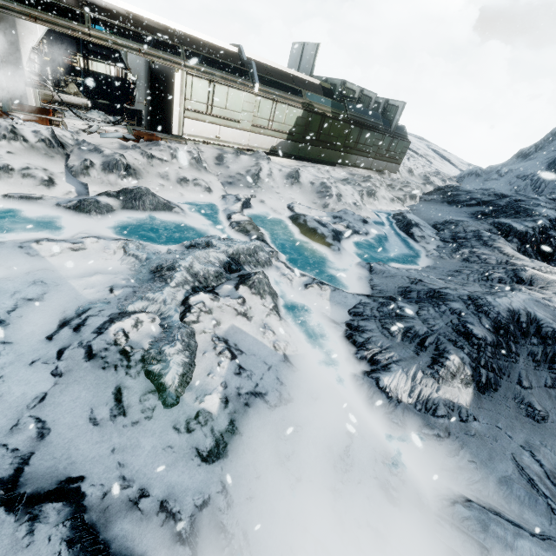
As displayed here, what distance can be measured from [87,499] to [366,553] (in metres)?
2.98

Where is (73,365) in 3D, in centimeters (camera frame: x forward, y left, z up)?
(367, 270, -115)

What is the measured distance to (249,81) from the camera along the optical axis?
14594 millimetres

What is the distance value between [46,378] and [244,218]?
686 centimetres

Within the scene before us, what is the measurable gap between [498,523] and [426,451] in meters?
0.99

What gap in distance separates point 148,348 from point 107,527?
199 cm

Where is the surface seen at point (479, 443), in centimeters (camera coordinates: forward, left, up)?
(431, -312, -256)

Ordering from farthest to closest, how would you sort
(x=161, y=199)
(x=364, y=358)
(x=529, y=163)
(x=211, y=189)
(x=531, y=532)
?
1. (x=529, y=163)
2. (x=211, y=189)
3. (x=161, y=199)
4. (x=364, y=358)
5. (x=531, y=532)

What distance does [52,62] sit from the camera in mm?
15984

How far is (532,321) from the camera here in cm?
564

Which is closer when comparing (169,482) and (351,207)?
(169,482)

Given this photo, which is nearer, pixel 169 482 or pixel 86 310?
pixel 169 482

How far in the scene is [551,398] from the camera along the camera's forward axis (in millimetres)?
4930

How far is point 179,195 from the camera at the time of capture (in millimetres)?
10031

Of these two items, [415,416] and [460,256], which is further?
[460,256]

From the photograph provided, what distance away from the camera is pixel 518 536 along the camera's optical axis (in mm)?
3338

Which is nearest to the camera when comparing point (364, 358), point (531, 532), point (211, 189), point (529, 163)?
point (531, 532)

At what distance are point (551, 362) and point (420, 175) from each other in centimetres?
2619

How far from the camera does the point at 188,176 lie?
35.0 feet

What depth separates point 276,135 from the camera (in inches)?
642

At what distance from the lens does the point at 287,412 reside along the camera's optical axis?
4086 mm

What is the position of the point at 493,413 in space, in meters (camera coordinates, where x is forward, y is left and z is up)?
(4.68, -3.62, -2.27)

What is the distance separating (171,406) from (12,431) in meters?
1.56
